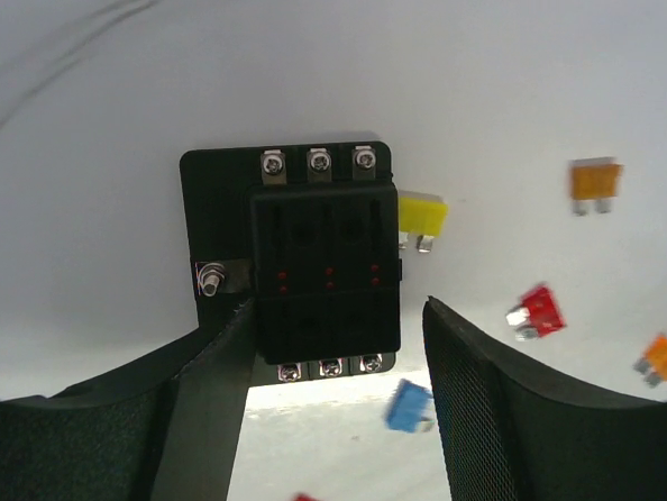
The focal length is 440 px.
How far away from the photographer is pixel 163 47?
5.52 inches

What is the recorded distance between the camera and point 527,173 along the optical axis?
16.5cm

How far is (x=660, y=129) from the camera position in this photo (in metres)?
0.170

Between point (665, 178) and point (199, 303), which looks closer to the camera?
point (199, 303)

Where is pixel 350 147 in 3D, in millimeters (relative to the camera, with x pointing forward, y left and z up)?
(148, -6, 35)

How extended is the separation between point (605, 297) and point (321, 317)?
0.123 metres

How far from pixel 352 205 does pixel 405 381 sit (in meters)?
0.079

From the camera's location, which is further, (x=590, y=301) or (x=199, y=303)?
(x=590, y=301)

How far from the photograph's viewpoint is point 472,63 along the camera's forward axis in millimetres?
154

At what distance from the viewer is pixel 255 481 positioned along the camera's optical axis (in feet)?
0.572

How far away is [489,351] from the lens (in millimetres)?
101

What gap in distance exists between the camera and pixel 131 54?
139 mm

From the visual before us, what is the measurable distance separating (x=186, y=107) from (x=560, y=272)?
154 millimetres

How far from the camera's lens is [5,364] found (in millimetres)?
152

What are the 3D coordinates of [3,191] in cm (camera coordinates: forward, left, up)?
(14.2, 10.6, 1.9)

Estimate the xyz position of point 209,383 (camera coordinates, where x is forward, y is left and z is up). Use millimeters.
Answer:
(97, 27, -29)

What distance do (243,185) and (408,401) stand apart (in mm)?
106

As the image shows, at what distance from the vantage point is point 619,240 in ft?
0.580

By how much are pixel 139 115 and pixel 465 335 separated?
0.121 m

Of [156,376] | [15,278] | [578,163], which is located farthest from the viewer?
[578,163]

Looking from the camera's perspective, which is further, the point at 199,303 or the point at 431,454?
the point at 431,454

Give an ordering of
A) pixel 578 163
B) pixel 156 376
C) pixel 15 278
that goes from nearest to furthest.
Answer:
pixel 156 376
pixel 15 278
pixel 578 163

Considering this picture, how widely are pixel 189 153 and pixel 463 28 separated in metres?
0.103
